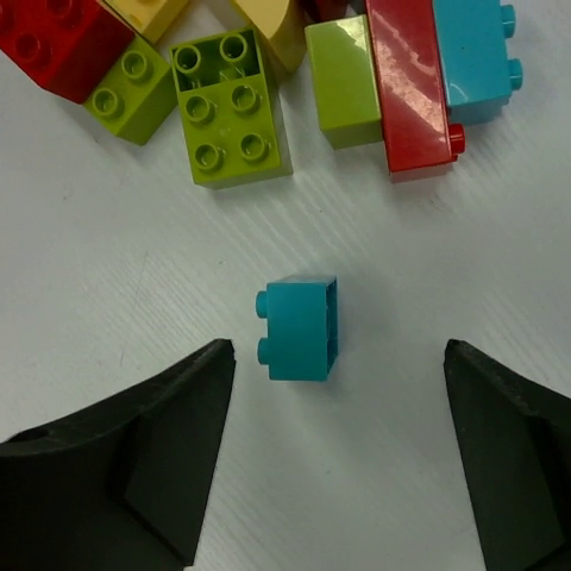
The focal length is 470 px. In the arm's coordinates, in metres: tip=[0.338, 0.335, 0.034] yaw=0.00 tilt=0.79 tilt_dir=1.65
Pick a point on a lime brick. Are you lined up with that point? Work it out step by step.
Lime brick: pixel (133, 100)
Spot straight below the gripper: (341, 341)
Error right in the picture ≈ -0.069 m
Error up in the picture ≈ 0.083 m
Picture right, in the arm's axes = (cos(yaw), sin(yaw)) = (cos(0.00), sin(0.00)) = (1.000, 0.000)
Picture up, in the arm's axes = (-sin(yaw), cos(yaw)) = (0.000, 1.000)
Move = error right * picture right + error up * picture up = -0.069 * (1.000, 0.000) + 0.083 * (0.000, 1.000) = (-0.069, 0.083) m
New position = tip + move = (0.338, 0.335) + (-0.069, 0.083) = (0.269, 0.418) m
Length of the move = sqrt((-0.069)^2 + 0.083^2) = 0.108 m
Lined up (within 0.02 m)? 0.108 >= 0.02, so no
